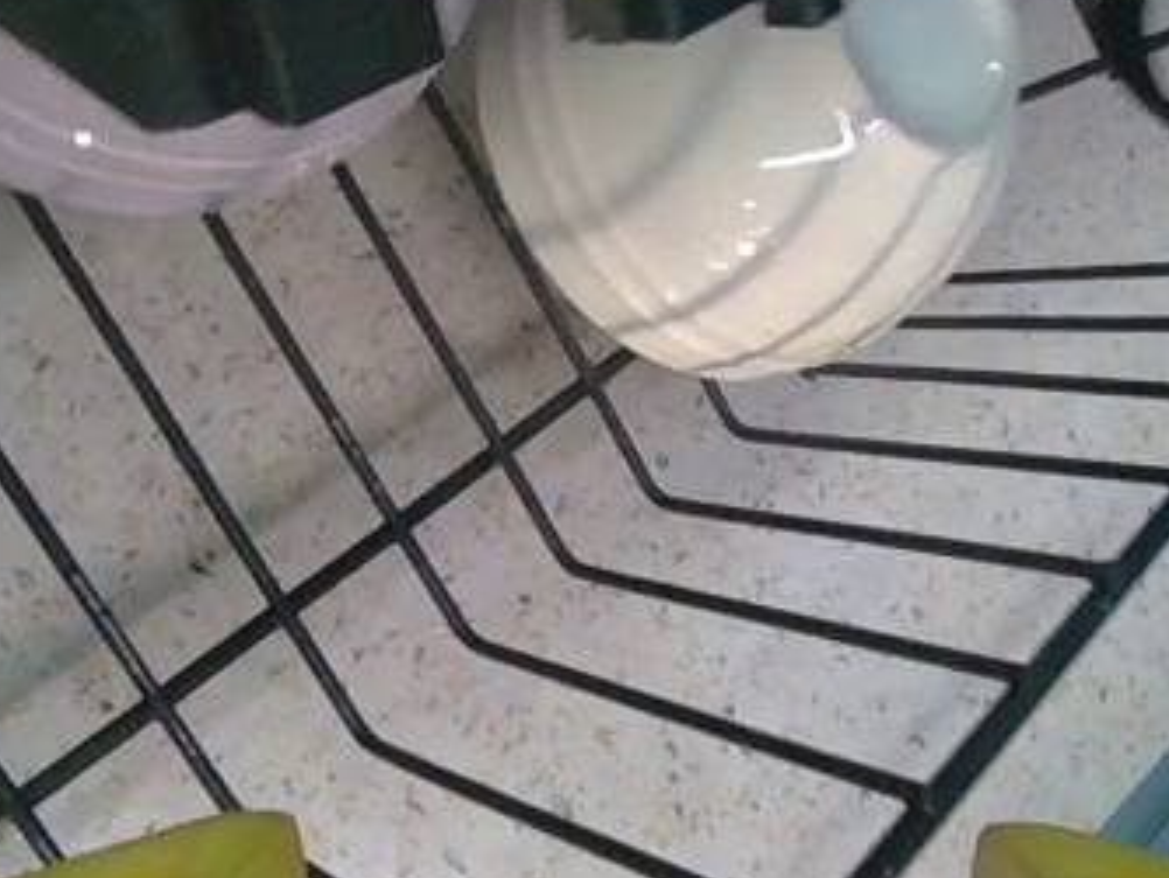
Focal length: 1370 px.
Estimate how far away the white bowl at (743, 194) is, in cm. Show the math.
Actual size ≈ 9.7 cm
Edges: (492, 163), (1010, 159)
Apparent size = √((1010 − 492)² + (163 − 159)²) = 518 px
Distance = focal length × actual size ÷ apparent size = 1370 × 9.7 ÷ 518 = 25.7 cm
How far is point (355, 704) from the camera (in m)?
0.256
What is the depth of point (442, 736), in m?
0.265
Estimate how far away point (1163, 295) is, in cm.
42.4
